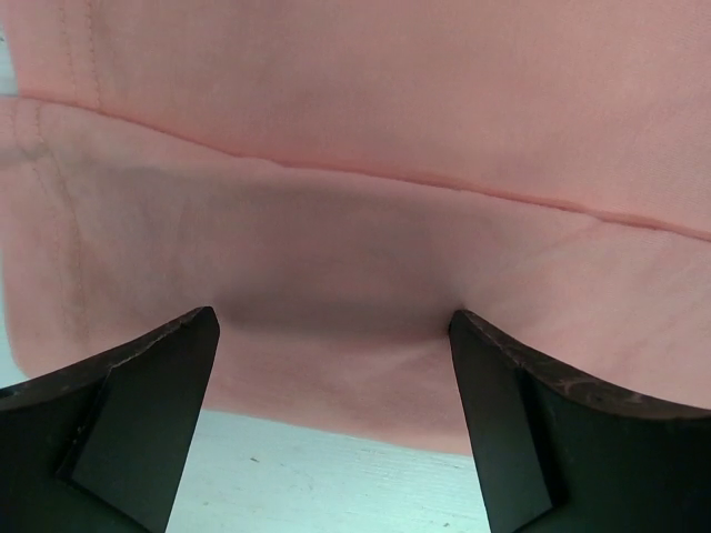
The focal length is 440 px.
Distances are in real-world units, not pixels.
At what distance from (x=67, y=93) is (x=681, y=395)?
22.5 cm

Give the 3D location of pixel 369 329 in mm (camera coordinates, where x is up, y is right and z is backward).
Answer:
(-21, 8, -154)

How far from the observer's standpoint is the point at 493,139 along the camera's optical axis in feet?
0.40

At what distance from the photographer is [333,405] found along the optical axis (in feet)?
0.56

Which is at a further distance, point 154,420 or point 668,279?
point 668,279

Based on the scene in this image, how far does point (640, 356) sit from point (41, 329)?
0.22 metres

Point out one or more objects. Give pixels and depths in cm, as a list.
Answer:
- cloth (356, 166): 12.9 cm

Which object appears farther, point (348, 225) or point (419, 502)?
point (419, 502)

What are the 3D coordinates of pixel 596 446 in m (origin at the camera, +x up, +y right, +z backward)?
(-0.025, 0.036, -0.062)

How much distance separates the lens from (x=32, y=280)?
0.517 feet

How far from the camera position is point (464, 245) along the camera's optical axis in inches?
5.39

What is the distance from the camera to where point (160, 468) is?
0.11 metres

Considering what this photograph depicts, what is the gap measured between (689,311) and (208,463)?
19.4 cm

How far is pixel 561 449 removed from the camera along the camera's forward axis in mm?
73

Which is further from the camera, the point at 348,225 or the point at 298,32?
the point at 348,225

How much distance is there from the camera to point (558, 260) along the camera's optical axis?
13.6 centimetres

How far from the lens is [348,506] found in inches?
7.74

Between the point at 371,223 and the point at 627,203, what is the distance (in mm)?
75
